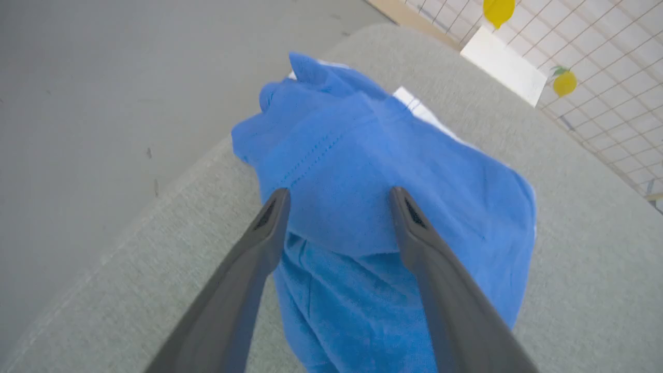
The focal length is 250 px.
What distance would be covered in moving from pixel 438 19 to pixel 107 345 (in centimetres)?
92.1

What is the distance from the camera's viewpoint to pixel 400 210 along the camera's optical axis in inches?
3.86

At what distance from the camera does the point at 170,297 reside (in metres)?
0.151

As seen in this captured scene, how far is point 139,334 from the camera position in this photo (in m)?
0.144

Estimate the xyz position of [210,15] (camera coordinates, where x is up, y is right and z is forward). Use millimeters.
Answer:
(446, -331, 691)

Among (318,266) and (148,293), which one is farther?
(148,293)

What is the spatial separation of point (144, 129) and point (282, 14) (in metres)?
0.505

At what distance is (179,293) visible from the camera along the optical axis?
0.152 meters

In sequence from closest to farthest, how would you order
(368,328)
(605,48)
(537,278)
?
1. (368,328)
2. (537,278)
3. (605,48)

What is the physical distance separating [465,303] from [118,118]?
65.0 centimetres

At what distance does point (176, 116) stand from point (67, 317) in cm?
41.3

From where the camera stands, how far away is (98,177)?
0.443m

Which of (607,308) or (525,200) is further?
(607,308)

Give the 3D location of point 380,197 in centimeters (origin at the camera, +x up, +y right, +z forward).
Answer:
(-0.9, 2.3, 11.5)

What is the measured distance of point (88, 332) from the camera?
0.143 metres

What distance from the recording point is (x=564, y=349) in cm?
16.2

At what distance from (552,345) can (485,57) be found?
605 mm

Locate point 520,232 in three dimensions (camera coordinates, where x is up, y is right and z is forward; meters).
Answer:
(-0.031, 0.106, 0.139)

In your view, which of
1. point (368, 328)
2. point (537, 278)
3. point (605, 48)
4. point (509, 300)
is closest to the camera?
point (368, 328)

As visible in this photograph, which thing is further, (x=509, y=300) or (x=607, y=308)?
(x=607, y=308)

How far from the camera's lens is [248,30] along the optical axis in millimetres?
678

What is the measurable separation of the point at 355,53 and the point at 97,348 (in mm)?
292

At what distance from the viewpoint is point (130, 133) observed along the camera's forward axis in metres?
0.477
